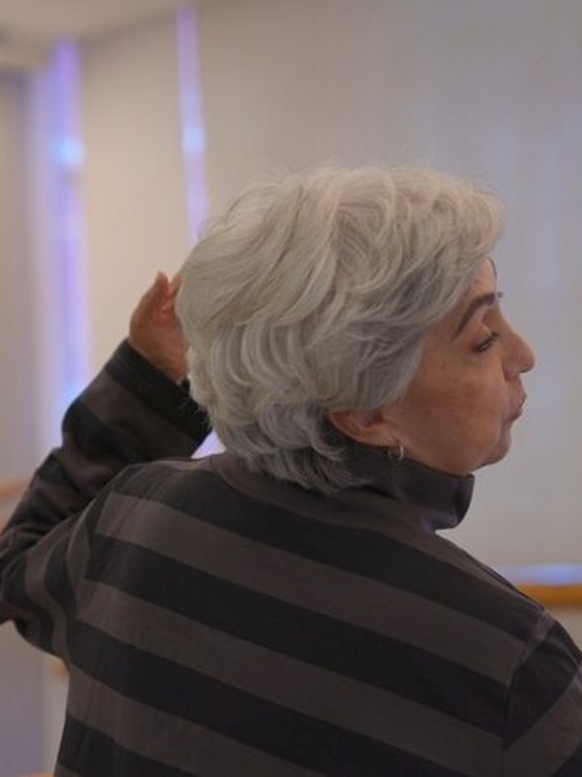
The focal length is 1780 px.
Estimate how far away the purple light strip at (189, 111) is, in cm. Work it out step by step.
Opposite edges: (185, 7), (199, 237)
True size ~ 27.7 cm
Size in pixels = sqrt((199 - 185)**2 + (237 - 7)**2) = 230 px
Distance = focal length * true size / size in pixels = 1780 * 27.7 / 230 = 214.4 cm
